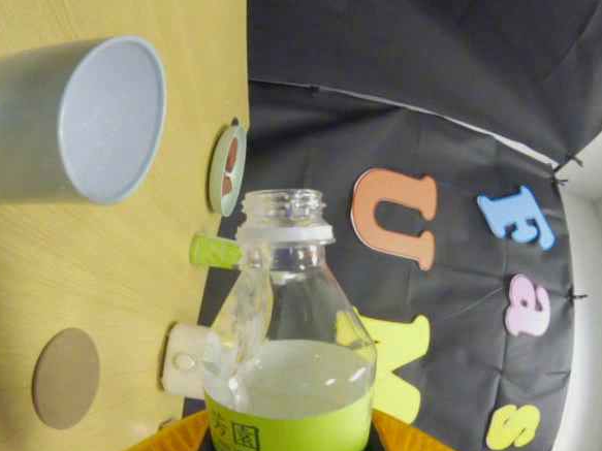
Which sits further from the lens, the round brown coaster seen at (65,378) or point (533,445)?
Point (533,445)
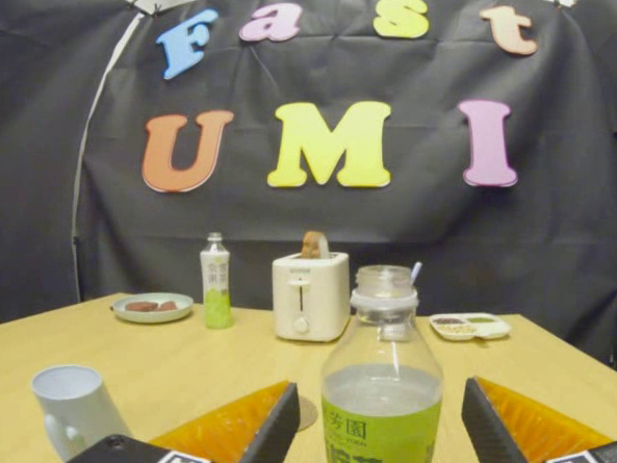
Which sits further from the lens, the plate seen at (153,307) or the bottle seen at (382,407)?
The plate
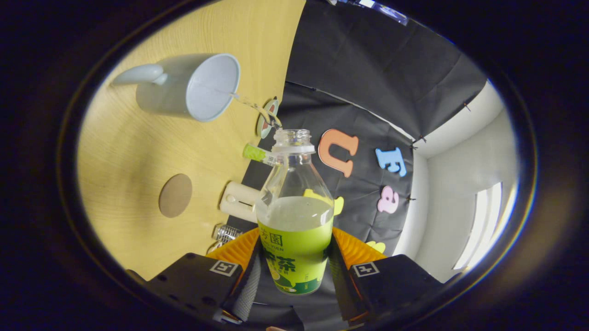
Which sits further from the lens, point (401,169) or the round brown coaster seen at (175,195)?
Point (401,169)
